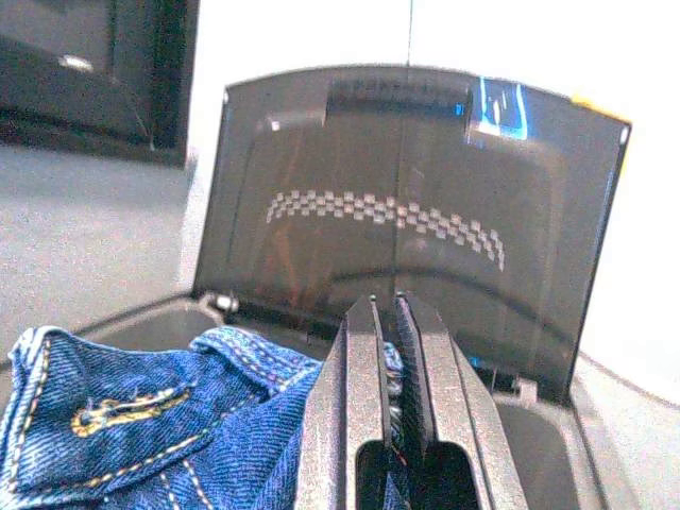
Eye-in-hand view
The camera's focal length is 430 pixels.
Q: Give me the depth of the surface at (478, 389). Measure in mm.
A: Looks like 75 millimetres.
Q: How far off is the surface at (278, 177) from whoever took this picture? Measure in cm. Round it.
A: The surface at (278, 177) sits about 49 centimetres away.
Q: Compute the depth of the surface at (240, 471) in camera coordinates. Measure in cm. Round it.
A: Depth: 10 centimetres.
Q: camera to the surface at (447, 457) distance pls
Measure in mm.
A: The surface at (447, 457) sits about 67 millimetres away.
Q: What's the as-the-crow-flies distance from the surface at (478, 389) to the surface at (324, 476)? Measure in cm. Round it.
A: Straight line: 3 centimetres.
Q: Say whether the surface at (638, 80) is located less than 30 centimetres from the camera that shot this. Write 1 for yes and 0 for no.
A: 0
